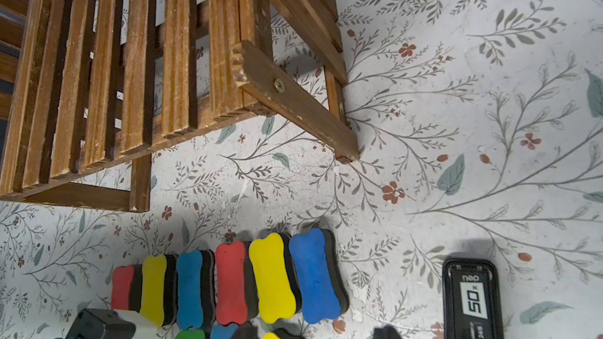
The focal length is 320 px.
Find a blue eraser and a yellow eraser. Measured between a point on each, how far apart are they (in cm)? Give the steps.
Blue eraser: at (311, 247), depth ~ 28.3 cm
Yellow eraser: at (273, 267), depth ~ 29.7 cm
Gap in the image plane ~ 4.1 cm
Depth gap = 29.7 - 28.3 = 1.4 cm
Distance = sqrt(gap in the image plane**2 + depth gap**2) = sqrt(4.1**2 + 1.4**2) = 4.3 cm
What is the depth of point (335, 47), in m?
0.327
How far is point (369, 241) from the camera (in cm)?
28.2
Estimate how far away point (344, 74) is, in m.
0.319
